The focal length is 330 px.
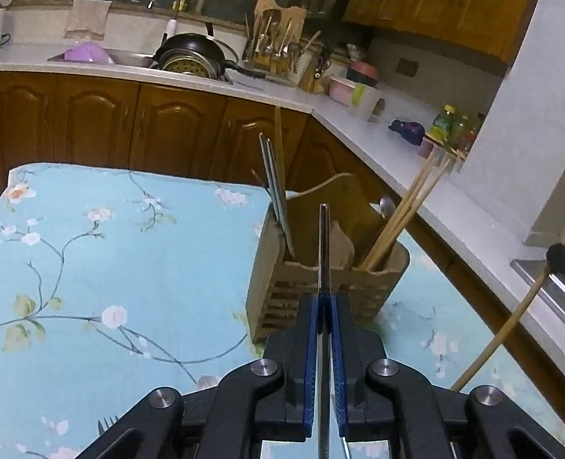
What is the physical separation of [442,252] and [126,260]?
2.049ft

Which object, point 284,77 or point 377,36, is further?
point 377,36

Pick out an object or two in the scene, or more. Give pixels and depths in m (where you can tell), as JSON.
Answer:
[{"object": "wooden chopstick", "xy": [502, 335]}, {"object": "beige slotted utensil holder", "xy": [297, 282], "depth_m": 0.313}, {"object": "white counter", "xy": [454, 195]}, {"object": "fork", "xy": [109, 423]}, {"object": "metal chopstick", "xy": [323, 249]}, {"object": "blue floral cloth", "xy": [77, 281], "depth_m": 0.337}]

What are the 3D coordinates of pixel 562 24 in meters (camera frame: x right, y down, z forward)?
(0.812, -0.618, 0.573)

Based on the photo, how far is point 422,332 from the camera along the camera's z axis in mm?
435

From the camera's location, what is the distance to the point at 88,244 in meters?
0.391

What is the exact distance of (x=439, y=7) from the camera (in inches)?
39.04

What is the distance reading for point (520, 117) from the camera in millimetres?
771

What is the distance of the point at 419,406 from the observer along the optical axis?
61 millimetres

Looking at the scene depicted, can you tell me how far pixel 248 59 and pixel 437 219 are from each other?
1246mm

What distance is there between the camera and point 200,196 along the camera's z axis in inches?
22.23

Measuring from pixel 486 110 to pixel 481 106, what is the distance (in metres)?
0.035

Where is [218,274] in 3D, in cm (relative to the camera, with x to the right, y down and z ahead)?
(-8.4, 5.9, 42.8)

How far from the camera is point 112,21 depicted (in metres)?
1.292

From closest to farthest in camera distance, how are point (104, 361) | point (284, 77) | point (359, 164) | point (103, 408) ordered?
point (103, 408)
point (104, 361)
point (359, 164)
point (284, 77)

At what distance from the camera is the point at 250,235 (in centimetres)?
51.9

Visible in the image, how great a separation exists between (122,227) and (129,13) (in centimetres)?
149.1

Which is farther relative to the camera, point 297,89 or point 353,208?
point 297,89
